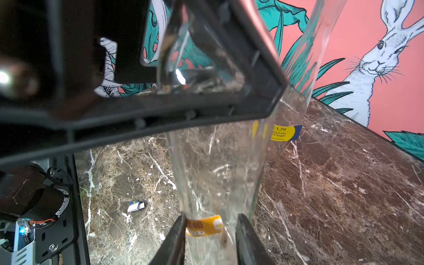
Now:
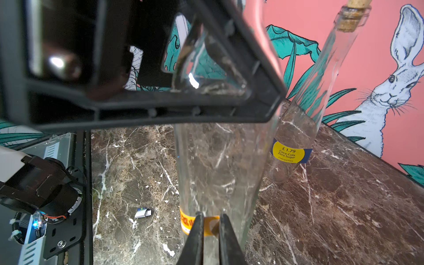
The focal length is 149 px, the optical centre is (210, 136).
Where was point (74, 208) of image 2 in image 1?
[61, 210]
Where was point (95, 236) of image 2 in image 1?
[89, 234]
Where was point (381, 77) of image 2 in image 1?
[370, 44]
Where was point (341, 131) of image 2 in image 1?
[330, 104]
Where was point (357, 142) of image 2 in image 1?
[345, 113]
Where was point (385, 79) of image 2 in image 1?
[373, 45]
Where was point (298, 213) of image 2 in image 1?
[290, 189]
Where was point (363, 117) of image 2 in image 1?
[351, 87]
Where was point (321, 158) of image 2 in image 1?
[311, 133]
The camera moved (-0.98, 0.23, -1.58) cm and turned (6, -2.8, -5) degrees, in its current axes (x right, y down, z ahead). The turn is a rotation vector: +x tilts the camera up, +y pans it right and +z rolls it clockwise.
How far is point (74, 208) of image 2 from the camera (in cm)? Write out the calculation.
Same point in image 1: (61, 210)
Lens distortion: small, but non-square pixels can throw off triangulation
Depth by eye ≈ 34.5 cm
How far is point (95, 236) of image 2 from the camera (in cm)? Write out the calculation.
Same point in image 1: (89, 234)
Lens distortion: small, but non-square pixels can throw off triangulation
Depth by eye ≈ 32.1 cm
